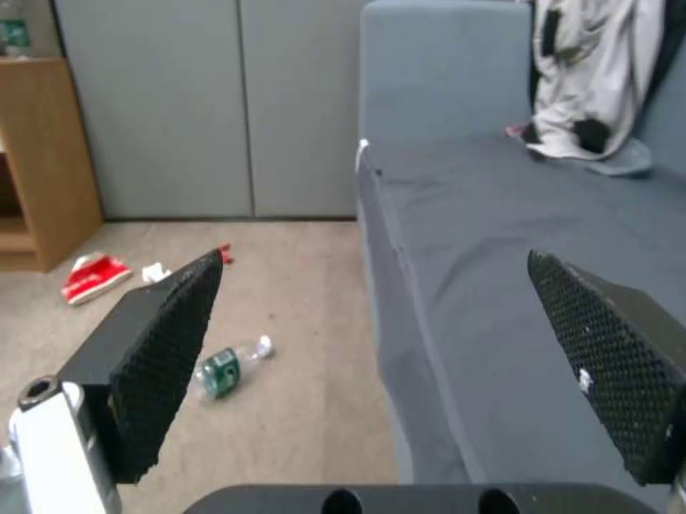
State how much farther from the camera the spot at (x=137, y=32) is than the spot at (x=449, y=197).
From the viewpoint, the spot at (x=137, y=32) is farther than the spot at (x=449, y=197) by approximately 53.8 cm.

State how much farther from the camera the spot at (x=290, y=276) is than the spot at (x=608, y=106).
From the viewpoint, the spot at (x=290, y=276) is farther than the spot at (x=608, y=106) by approximately 27.8 cm.

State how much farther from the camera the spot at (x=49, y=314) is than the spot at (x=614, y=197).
From the viewpoint, the spot at (x=49, y=314) is farther than the spot at (x=614, y=197) by approximately 28.7 cm.

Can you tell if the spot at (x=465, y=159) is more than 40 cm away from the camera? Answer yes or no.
yes

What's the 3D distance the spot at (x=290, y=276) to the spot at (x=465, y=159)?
The spot at (x=465, y=159) lies at a distance from the spot at (x=290, y=276) of about 55.7 cm.

